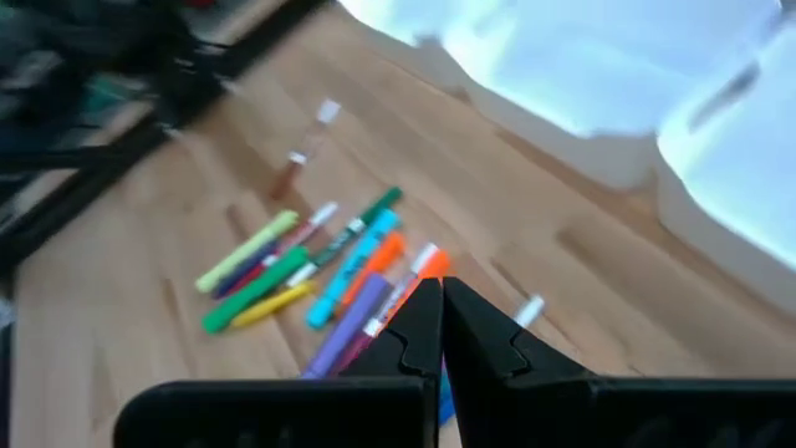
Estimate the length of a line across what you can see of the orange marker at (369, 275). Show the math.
Actual size ~ 8.8 cm
Edges: (338, 316), (402, 235)
Apparent size = sqrt((402 - 338)**2 + (316 - 235)**2) = 103 px
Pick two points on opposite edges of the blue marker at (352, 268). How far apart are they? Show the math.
Actual size ~ 12.0 cm
Edges: (310, 325), (394, 213)
Apparent size = sqrt((394 - 310)**2 + (325 - 213)**2) = 140 px
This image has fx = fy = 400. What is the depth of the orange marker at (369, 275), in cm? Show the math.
Distance from the camera = focal length * actual size / apparent size = 400 * 8.8 / 103 = 34.2 cm
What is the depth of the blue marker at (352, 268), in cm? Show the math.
Distance from the camera = focal length * actual size / apparent size = 400 * 12.0 / 140 = 34.3 cm
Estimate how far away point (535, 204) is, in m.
0.322
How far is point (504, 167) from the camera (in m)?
0.349
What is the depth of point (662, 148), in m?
0.223
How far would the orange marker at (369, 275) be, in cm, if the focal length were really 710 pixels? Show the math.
Distance from the camera = focal length * actual size / apparent size = 710 * 8.8 / 103 = 60.7 cm
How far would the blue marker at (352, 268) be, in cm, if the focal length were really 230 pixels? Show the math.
Distance from the camera = focal length * actual size / apparent size = 230 * 12.0 / 140 = 19.7 cm
